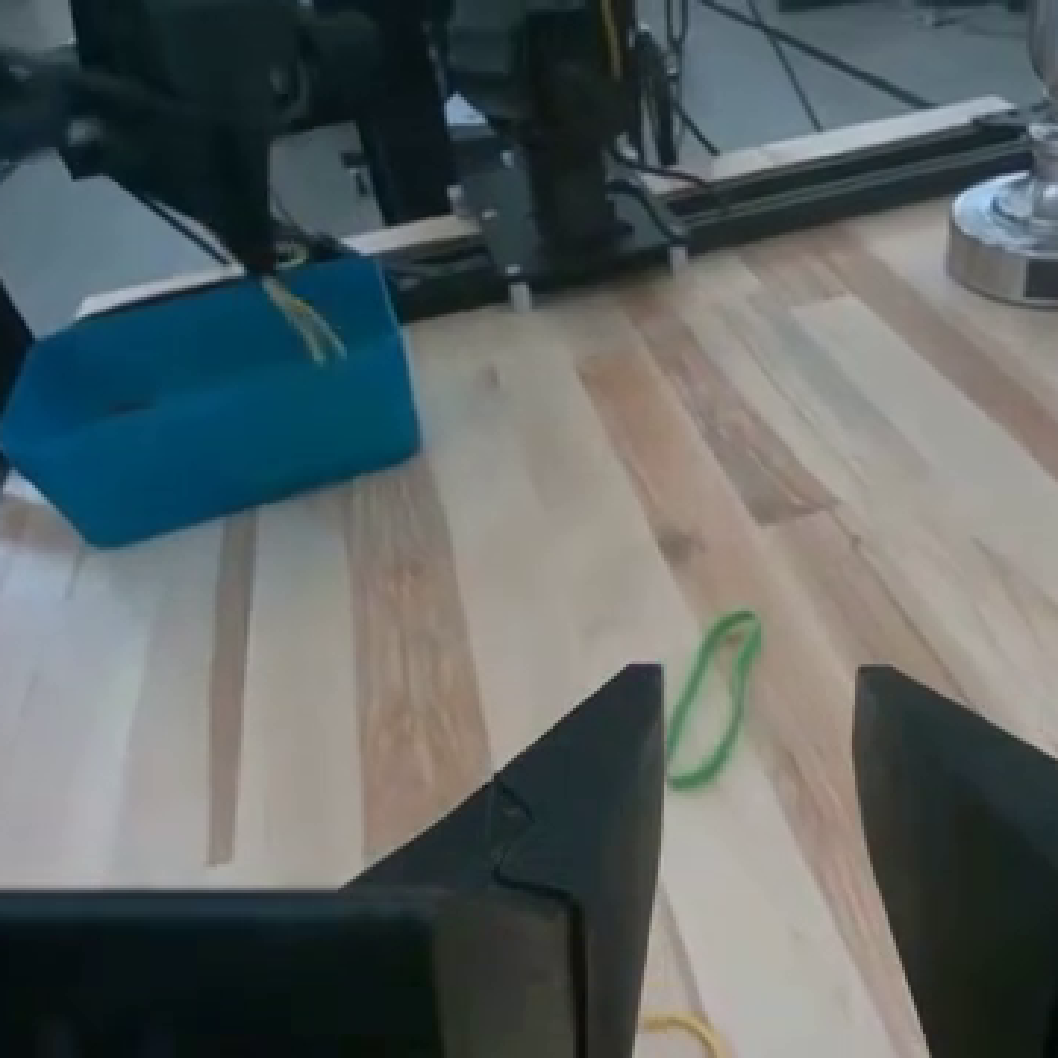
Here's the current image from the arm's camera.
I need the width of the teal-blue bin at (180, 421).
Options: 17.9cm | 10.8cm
17.9cm
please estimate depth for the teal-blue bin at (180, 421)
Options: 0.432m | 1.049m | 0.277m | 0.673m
0.432m
